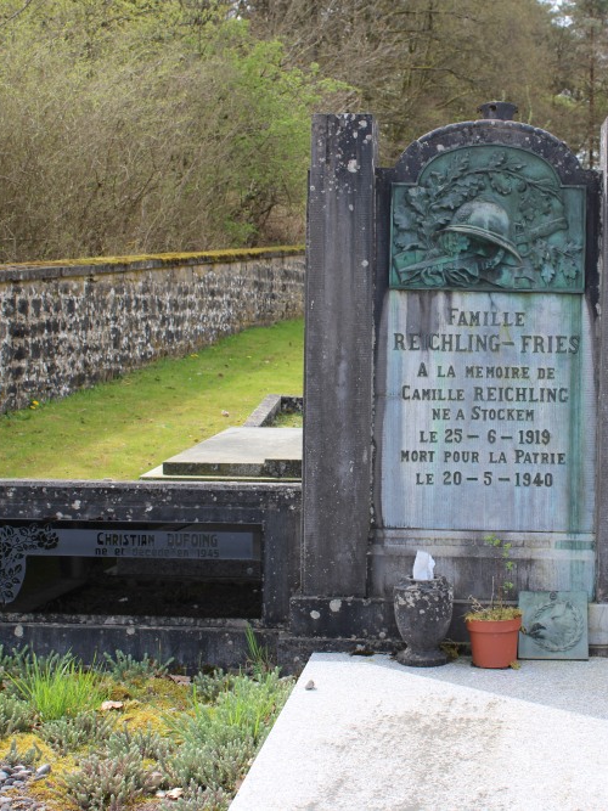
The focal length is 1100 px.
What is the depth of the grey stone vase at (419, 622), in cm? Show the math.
Edge pixels: (423, 580), (423, 666)
Actual span ≈ 37.1 cm
Span in the image = 666 - 580 = 86 px
Depth = focal length · actual span / span in the image = 1100 · 37.1 / 86 = 474.5 cm
